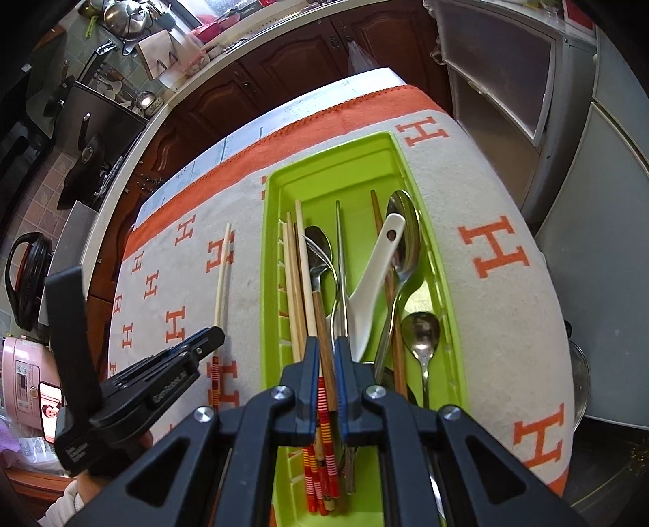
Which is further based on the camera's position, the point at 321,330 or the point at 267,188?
the point at 267,188

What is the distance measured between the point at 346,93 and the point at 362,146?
0.687 feet

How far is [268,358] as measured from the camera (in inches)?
5.89

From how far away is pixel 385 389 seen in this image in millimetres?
79

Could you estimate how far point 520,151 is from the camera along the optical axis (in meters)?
0.460

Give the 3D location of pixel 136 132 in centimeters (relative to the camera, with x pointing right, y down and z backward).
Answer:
(-78.0, -60.9, -66.4)

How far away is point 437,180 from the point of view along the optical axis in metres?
0.190

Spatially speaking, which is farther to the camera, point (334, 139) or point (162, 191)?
point (162, 191)

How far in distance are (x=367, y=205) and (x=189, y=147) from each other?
974 millimetres

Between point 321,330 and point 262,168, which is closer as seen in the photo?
point 321,330

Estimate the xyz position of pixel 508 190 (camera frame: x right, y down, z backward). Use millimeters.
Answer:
(616, -301, -626)

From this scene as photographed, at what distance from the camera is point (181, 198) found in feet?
1.254

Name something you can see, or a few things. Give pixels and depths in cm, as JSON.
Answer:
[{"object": "dark brown chopstick", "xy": [397, 344], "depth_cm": 14.7}, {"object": "fork", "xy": [321, 256], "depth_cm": 18.8}, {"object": "white ceramic spoon", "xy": [373, 276], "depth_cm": 15.8}]

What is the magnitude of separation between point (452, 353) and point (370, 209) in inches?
5.43

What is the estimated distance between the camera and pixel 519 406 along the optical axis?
0.109 meters

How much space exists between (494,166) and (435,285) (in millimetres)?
861

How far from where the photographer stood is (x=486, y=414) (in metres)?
0.118

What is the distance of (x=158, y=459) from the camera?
0.042m
